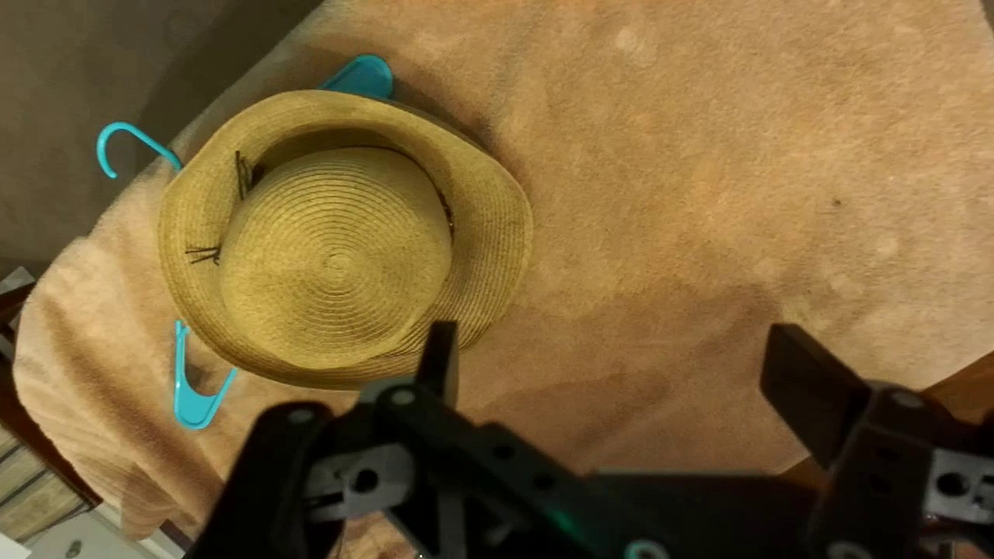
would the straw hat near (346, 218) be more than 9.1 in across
yes
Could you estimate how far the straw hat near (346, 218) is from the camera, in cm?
41.3 cm
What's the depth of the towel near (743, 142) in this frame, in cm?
47.6 cm
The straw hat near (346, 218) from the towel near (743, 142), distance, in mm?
328 mm
